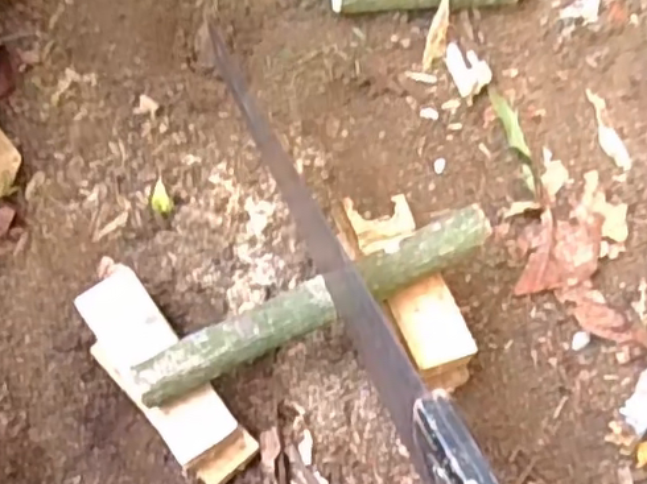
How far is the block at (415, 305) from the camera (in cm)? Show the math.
Opposite edges: (347, 197), (444, 392)
Actual size ≈ 17.6 cm
Size in pixels = √((444 - 347)² + (392 - 197)²) = 218 px
Focal length ≈ 780 px
Depth = focal length · actual size / size in pixels = 780 · 17.6 / 218 = 63.0 cm
